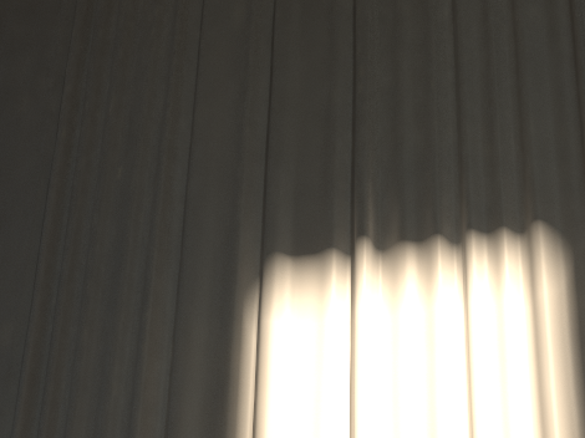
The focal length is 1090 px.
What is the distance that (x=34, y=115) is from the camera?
788 cm

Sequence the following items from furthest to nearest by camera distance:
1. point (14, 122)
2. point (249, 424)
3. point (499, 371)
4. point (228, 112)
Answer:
point (14, 122)
point (228, 112)
point (249, 424)
point (499, 371)

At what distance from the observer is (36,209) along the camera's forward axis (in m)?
7.46

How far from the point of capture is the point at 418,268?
631 cm

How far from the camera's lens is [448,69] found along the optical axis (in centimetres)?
697

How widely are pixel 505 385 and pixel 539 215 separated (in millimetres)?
1030

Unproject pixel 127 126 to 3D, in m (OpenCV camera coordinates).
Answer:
(-1.11, -0.61, 7.59)

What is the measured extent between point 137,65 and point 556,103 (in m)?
2.95

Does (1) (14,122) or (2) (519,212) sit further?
(1) (14,122)

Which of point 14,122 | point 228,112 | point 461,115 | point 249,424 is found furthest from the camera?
point 14,122

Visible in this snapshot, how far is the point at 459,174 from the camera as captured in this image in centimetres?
655

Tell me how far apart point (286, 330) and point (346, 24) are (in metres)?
2.20

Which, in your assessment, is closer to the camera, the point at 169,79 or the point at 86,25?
the point at 169,79

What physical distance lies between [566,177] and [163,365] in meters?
2.64

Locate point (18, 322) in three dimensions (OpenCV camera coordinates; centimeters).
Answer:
(-174, 67, 706)

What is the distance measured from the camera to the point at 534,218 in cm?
617

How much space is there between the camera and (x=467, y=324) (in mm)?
6019

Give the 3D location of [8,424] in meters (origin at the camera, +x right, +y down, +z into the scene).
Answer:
(-1.74, 1.27, 6.73)

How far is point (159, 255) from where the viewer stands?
6.92 meters

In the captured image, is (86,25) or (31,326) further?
(86,25)

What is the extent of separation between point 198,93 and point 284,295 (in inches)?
67.0

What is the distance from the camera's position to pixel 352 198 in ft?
22.1

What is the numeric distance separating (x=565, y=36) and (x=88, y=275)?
131 inches
